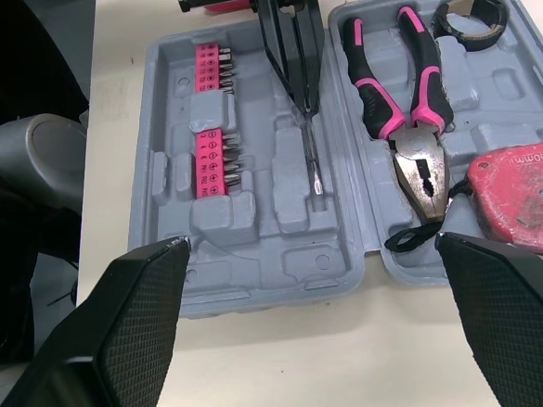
Operator: Is point (210,265) or is the black tape roll seen at (470,15) the farther one from the camera? Format: JSON
Robot: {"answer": "black tape roll seen at (470,15)"}
Operator: Of point (233,217) and point (89,158), which is a longer way from the camera? Format: JSON
Robot: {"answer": "point (89,158)"}
Operator: What depth does the camera see point (63,148) at, in mm? Format: JSON
Robot: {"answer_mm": 344}
Operator: Assess if point (498,170) is at a larger distance from the camera than point (143,273). Format: JSON
Robot: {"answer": true}
Operator: Range to point (318,24), in mm? Format: JSON
Robot: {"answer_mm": 204}
Operator: how far point (63,148) from the black tape roll seen at (470,15)
[mm] Format: JSON
Robot: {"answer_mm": 349}
Operator: Point (210,265) from point (233,217), distance, in mm? Format: JSON
Robot: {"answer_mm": 28}
